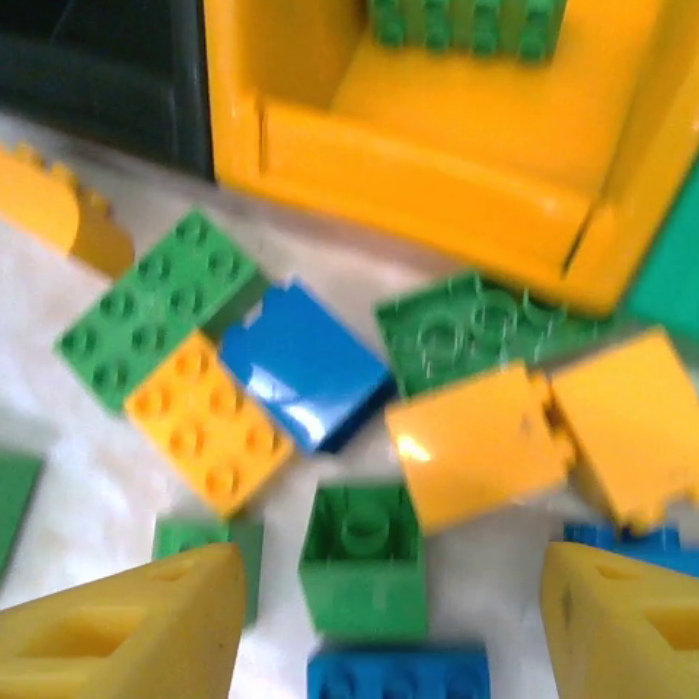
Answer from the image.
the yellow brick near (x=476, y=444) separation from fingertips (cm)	6
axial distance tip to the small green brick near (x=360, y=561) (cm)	4
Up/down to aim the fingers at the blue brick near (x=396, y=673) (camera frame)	down
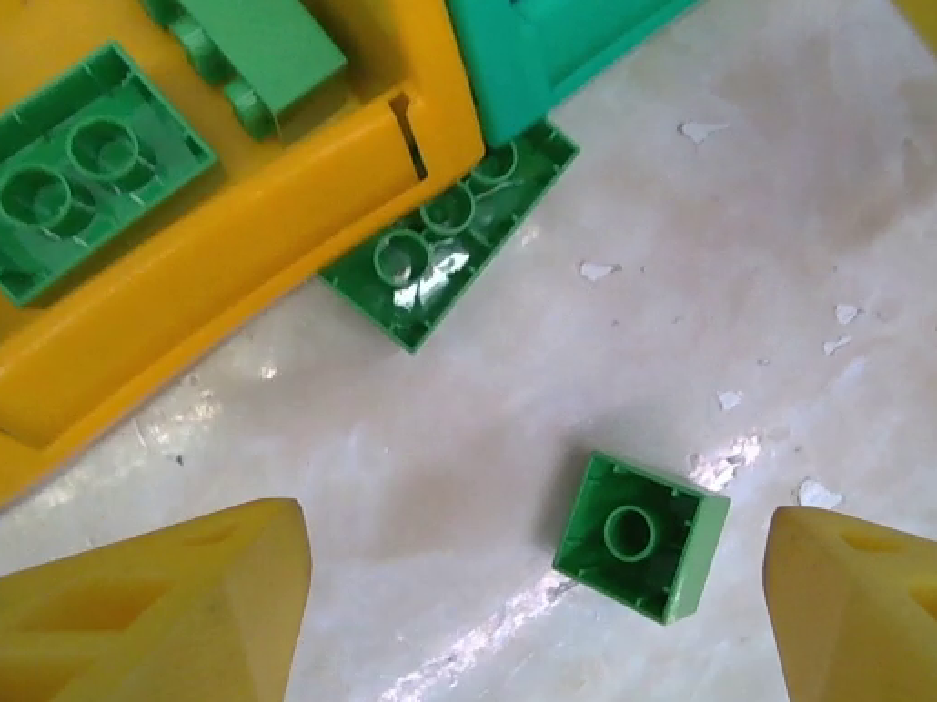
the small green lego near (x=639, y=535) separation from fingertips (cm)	10
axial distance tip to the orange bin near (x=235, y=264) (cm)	6
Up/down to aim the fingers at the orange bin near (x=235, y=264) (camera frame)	up
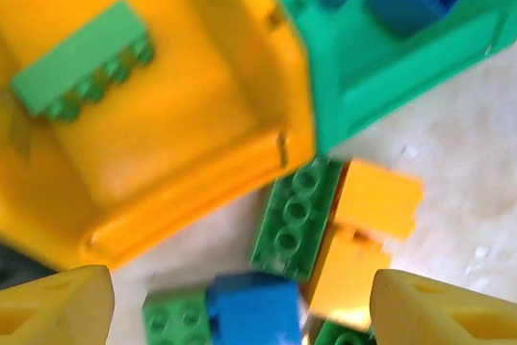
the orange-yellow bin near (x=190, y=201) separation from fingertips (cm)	8
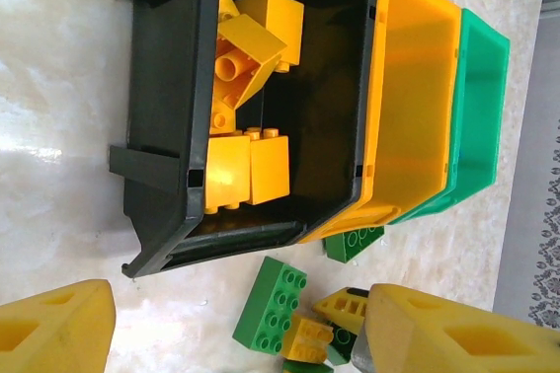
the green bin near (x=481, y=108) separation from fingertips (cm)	39
